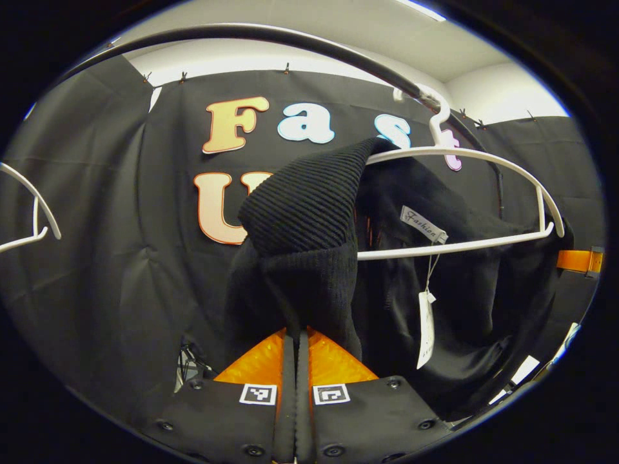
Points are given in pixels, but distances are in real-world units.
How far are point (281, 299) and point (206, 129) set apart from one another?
35.95 inches

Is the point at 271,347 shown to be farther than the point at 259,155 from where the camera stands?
No

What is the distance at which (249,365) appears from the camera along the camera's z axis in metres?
0.08

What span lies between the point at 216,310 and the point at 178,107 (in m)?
1.15

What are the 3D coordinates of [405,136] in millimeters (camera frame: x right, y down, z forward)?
(464, -512, 803)

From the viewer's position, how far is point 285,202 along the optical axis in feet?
0.35

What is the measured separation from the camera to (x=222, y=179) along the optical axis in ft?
2.41

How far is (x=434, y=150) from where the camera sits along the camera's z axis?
141mm

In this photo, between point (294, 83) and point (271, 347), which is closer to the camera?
point (271, 347)

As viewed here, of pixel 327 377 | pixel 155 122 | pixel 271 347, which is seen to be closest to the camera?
pixel 327 377

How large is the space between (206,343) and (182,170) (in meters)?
1.00

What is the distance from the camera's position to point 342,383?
0.229 feet

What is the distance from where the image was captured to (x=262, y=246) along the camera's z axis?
11.0cm

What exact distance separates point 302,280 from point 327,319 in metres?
0.04

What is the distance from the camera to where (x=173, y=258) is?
77.7cm

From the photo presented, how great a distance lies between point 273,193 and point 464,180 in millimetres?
1207

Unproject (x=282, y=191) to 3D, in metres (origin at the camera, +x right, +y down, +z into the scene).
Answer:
(-0.015, -0.026, 0.111)

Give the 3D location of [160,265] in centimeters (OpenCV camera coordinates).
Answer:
(-65.6, 16.9, 72.6)

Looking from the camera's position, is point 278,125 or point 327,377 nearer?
point 327,377

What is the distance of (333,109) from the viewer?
765 millimetres

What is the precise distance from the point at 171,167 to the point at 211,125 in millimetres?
277

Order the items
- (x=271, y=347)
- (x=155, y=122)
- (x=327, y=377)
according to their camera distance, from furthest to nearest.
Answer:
(x=155, y=122), (x=271, y=347), (x=327, y=377)

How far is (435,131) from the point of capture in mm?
140
